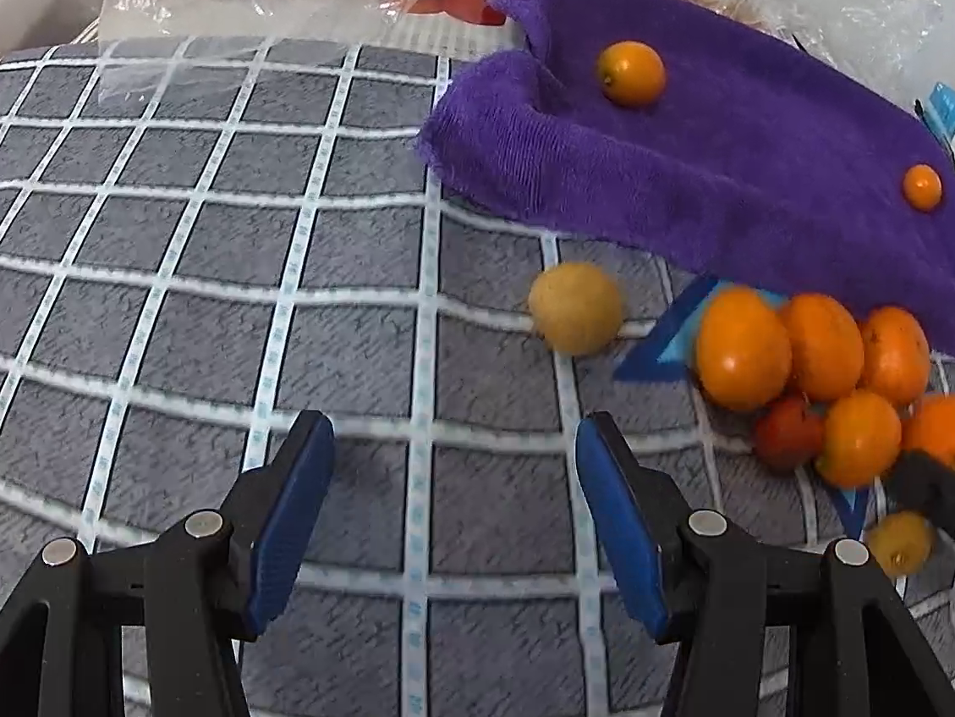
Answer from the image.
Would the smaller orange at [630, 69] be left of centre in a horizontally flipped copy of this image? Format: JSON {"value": "yes"}
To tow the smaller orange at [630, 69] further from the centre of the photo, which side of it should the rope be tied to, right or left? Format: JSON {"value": "right"}
